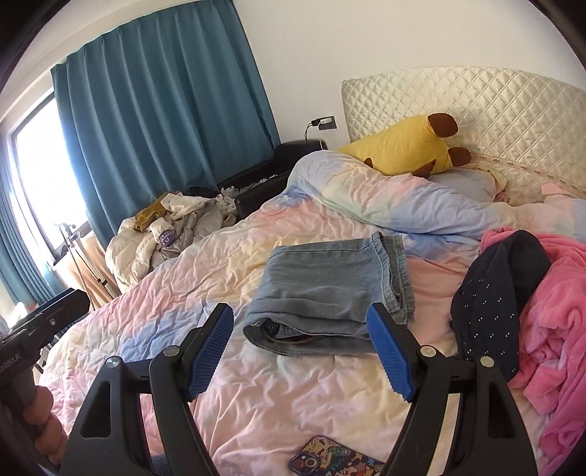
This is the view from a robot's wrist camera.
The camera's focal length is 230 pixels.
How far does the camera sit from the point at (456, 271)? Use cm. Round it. 40 cm
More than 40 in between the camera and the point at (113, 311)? No
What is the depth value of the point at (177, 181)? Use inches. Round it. 60 in
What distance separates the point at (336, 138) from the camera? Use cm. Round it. 133 cm
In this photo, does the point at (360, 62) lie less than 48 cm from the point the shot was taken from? No
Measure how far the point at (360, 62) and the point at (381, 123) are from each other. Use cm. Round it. 37 cm
